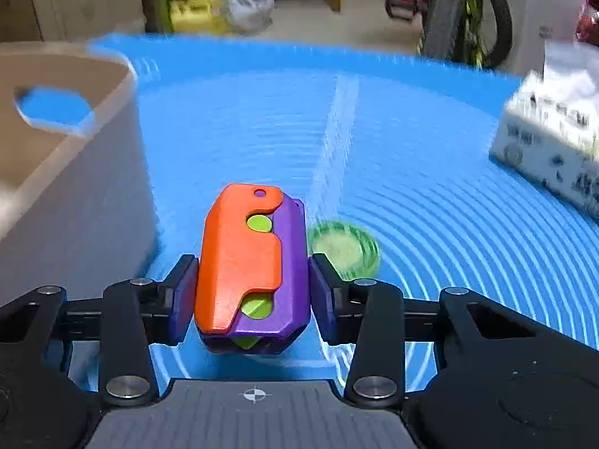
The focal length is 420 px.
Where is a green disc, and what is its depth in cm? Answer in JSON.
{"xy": [348, 247], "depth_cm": 22.9}
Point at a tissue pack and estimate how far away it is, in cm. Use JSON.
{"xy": [554, 143], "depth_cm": 26.2}
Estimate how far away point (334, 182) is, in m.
0.30
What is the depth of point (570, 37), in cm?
100.4
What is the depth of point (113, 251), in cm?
19.9
